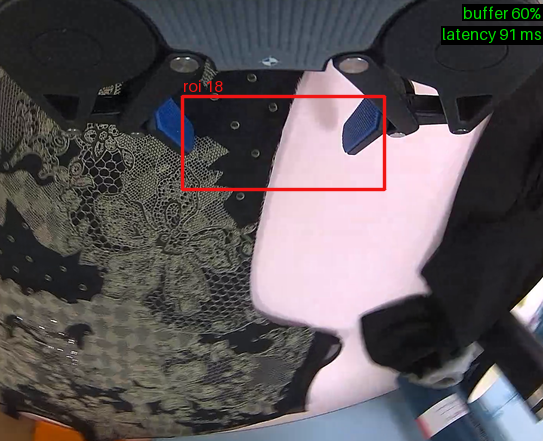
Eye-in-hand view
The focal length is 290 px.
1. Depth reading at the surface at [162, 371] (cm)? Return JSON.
{"estimate_cm": 22.9}
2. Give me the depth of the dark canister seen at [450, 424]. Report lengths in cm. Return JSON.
{"estimate_cm": 25.5}
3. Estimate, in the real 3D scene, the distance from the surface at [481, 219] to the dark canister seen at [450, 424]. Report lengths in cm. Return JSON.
{"estimate_cm": 28.4}
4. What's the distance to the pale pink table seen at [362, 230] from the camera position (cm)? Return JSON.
{"estimate_cm": 19.8}
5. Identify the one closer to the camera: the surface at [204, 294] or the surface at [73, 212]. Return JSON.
{"estimate": "surface at [73, 212]"}
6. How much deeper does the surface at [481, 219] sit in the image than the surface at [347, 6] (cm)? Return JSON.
{"estimate_cm": 15.7}
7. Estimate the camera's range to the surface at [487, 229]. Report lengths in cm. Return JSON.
{"estimate_cm": 19.8}
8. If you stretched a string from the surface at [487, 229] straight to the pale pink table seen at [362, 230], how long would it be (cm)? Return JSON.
{"estimate_cm": 12.2}
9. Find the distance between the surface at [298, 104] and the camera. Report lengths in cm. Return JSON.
{"estimate_cm": 14.8}
